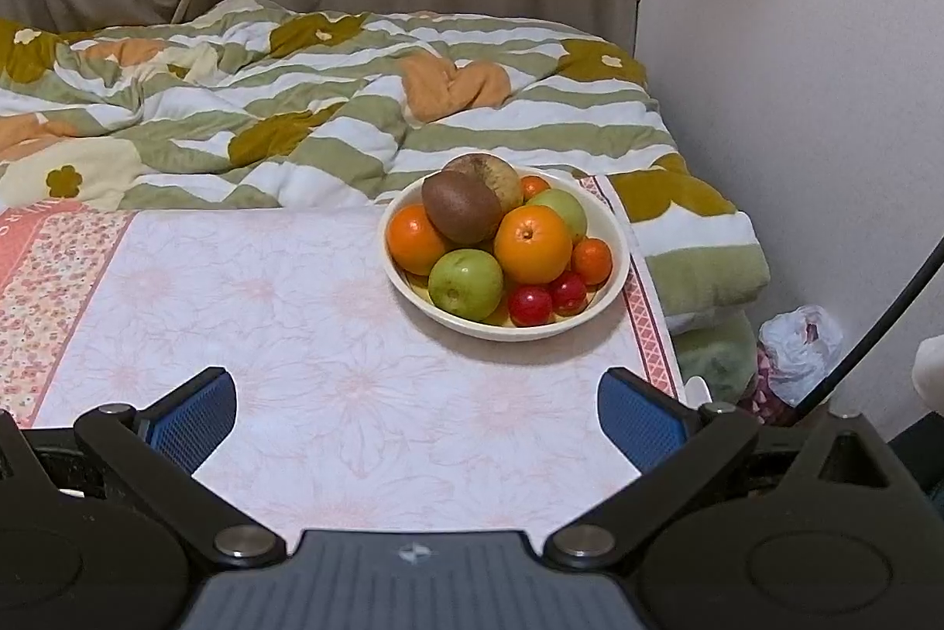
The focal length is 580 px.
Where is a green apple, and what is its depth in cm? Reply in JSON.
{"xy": [467, 283], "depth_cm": 39.6}
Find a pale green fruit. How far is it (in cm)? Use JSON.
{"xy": [563, 209], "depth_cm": 44.8}
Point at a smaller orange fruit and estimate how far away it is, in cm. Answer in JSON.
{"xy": [592, 259], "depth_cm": 42.7}
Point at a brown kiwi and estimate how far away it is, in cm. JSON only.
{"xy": [461, 208], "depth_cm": 41.1}
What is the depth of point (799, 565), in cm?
4.4
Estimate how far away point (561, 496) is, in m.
0.322
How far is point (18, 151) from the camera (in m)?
0.898
